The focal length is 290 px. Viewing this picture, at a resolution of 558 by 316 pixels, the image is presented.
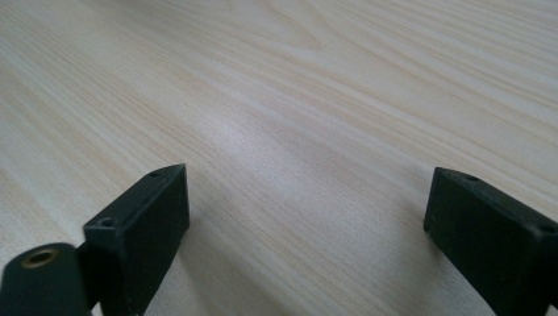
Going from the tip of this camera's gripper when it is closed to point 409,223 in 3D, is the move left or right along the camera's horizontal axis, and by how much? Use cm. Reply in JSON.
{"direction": "right", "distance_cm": 3.9}

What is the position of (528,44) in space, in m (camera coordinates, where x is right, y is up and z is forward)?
(0.128, 0.058, 0.146)

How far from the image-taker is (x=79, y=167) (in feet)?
0.37

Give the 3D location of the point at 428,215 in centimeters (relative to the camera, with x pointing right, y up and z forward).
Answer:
(5.0, -1.9, 9.6)

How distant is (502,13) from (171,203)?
196 millimetres

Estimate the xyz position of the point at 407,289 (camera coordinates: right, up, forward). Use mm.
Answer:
(42, -43, 93)

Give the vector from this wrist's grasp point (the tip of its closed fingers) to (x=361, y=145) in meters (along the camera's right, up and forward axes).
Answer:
(0.025, 0.012, 0.006)

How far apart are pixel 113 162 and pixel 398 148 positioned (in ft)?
0.38

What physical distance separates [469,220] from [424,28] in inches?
4.81

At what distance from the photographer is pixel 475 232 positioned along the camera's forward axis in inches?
2.71

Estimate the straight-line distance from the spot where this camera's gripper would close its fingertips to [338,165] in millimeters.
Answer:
16

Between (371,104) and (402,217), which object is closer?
(402,217)

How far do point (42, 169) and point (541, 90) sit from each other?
0.720 ft

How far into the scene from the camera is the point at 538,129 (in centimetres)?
12.2

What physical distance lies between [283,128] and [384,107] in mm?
47

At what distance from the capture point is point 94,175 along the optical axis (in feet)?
0.37

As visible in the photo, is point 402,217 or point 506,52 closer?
point 402,217

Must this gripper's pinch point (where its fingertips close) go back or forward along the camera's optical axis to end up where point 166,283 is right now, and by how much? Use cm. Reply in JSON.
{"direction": "back", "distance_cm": 1.8}

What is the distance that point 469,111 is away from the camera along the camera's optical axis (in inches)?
4.98

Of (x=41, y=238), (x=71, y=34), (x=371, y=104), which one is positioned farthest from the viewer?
(x=71, y=34)

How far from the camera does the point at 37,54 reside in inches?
5.62

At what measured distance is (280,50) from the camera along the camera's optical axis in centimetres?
14.5

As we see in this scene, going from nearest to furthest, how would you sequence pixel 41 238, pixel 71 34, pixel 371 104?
pixel 41 238, pixel 371 104, pixel 71 34

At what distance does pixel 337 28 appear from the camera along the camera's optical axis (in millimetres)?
153

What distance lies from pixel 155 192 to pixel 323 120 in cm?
7.8

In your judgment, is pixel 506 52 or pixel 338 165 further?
pixel 506 52

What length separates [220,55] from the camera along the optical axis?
5.61 inches
